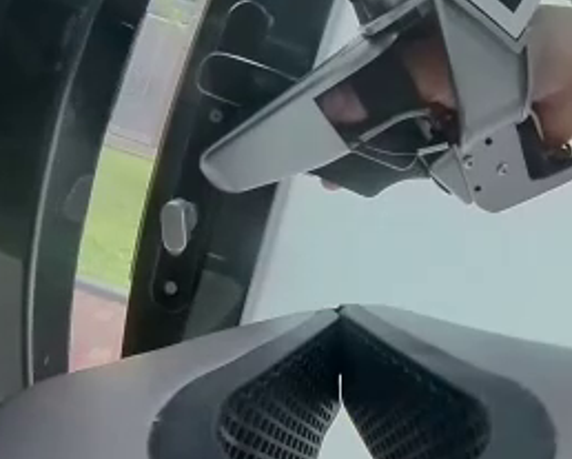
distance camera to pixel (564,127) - 0.11 meters.
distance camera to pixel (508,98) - 0.09 meters.
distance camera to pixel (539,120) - 0.12 meters.
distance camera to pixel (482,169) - 0.12 meters.
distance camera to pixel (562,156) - 0.12 meters.
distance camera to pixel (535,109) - 0.11 meters.
